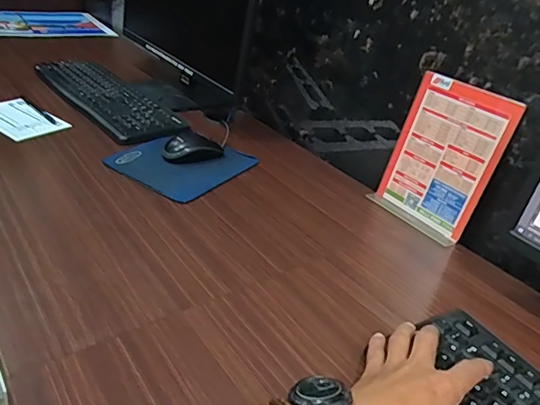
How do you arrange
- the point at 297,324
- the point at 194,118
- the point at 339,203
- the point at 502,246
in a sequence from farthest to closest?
the point at 194,118 > the point at 339,203 > the point at 502,246 > the point at 297,324

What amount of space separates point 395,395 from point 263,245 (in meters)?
0.286

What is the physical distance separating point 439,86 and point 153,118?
1.645 ft

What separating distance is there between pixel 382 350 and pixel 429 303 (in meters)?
0.159

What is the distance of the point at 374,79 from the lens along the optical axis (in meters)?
0.803

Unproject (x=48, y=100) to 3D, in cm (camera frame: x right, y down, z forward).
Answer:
(-42.8, -19.7, 86.8)

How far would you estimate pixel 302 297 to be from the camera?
0.551m

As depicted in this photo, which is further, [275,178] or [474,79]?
[275,178]

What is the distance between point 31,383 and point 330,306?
31.5 centimetres

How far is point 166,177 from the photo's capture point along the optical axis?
0.730 meters

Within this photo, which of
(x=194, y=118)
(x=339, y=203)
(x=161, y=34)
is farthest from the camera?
(x=161, y=34)

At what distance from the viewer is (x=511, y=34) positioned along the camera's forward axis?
62.5 centimetres

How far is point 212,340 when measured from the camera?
470 millimetres

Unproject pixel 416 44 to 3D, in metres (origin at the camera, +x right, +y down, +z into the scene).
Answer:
(0.221, -0.240, 0.726)

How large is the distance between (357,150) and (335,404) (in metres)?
0.588

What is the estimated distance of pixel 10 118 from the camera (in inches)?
32.48

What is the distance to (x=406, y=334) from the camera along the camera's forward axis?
18.18 inches

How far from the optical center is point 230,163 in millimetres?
794

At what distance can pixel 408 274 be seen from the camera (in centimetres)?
64.3

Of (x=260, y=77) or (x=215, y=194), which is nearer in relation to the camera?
(x=215, y=194)

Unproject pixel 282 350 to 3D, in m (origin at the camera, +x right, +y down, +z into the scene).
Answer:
(0.011, 0.147, 0.476)
